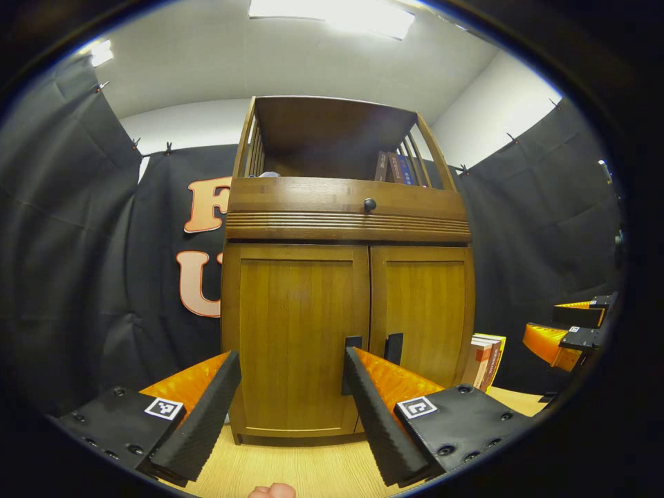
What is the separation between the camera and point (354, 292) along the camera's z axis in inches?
17.05

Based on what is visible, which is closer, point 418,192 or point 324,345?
point 324,345

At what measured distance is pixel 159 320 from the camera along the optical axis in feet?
2.435

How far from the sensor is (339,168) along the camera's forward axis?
92.5cm

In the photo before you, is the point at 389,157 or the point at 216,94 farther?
the point at 216,94

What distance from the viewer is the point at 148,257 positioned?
773 millimetres

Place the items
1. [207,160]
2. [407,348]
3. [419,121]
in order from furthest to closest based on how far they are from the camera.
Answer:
1. [207,160]
2. [419,121]
3. [407,348]

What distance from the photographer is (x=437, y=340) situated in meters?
0.445

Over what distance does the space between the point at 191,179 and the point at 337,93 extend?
6.478ft

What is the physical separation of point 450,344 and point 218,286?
84.7 cm

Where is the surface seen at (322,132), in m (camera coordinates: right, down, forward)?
(-0.017, -0.539, 0.789)

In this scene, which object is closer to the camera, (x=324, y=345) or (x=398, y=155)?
(x=324, y=345)

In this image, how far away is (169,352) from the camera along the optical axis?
72.9 cm

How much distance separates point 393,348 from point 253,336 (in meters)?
0.282

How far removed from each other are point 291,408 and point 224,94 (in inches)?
115.67

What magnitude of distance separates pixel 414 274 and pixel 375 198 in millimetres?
210

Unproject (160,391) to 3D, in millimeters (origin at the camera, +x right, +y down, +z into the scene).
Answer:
(-81, 83, 63)

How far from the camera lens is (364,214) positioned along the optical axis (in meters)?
0.462

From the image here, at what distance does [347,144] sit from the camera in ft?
2.842

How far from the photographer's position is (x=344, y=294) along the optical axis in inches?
16.88

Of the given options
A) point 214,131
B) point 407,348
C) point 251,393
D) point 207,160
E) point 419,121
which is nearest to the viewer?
point 251,393

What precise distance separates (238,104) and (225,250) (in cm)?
232.8

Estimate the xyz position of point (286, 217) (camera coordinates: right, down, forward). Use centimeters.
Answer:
(-9.0, -7.2, 42.9)
